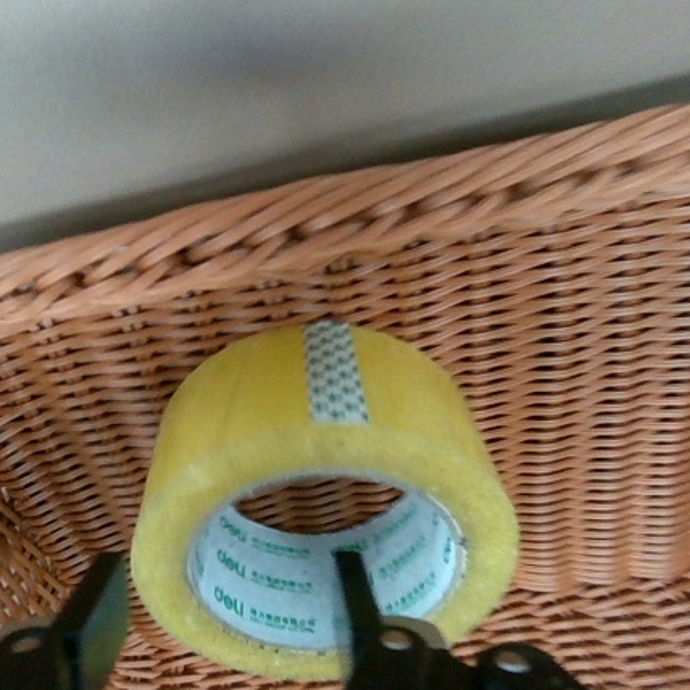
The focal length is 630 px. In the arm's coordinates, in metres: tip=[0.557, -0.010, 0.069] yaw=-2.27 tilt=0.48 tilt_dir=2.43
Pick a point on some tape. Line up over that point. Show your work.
Tape: at (329, 397)
Spot straight below the gripper: (238, 417)
Error right in the image ≈ 0.028 m
Error up in the image ≈ 0.037 m
Image right, in the arm's axes = (cos(yaw), sin(yaw)) = (cos(-2.27), sin(-2.27)) = (-0.644, -0.765)
Image up, in the arm's axes = (-sin(yaw), cos(yaw)) = (0.765, -0.644)
Move = error right × image right + error up × image up = 0.028 × (-0.644, -0.765) + 0.037 × (0.765, -0.644) = (0.010, -0.045) m
Target = tip + move = (0.557, -0.010) + (0.010, -0.045) = (0.567, -0.055) m
Length of the move = √(0.010² + (-0.045)²) = 0.046 m
Lined up before the move (within 0.02 m)? 0.046 ≥ 0.02, so no
